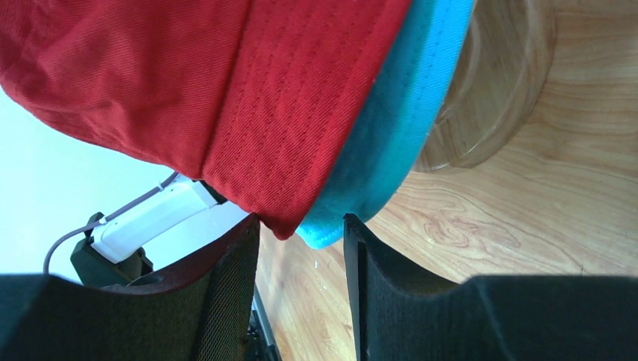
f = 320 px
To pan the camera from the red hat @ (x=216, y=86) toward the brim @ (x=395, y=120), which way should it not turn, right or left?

Left.

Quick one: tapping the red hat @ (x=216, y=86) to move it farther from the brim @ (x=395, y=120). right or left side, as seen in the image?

Right.

